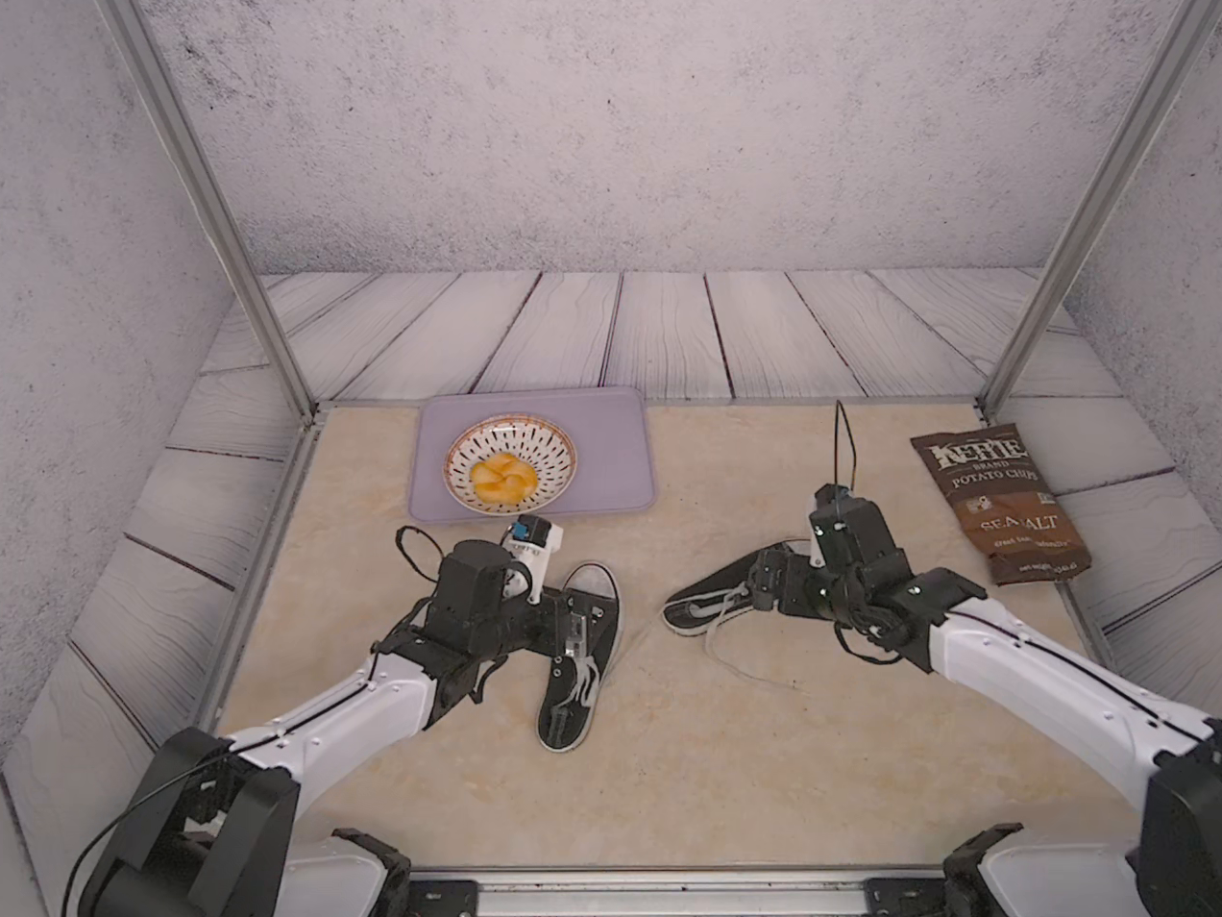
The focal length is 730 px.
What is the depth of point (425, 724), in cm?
61.9
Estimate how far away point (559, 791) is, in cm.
83.6
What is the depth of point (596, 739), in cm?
86.5
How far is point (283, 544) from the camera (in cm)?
106.9
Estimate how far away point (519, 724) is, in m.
0.89
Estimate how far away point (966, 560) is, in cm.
103.6
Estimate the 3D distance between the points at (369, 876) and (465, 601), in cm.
24.5
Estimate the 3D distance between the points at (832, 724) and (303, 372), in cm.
97.4
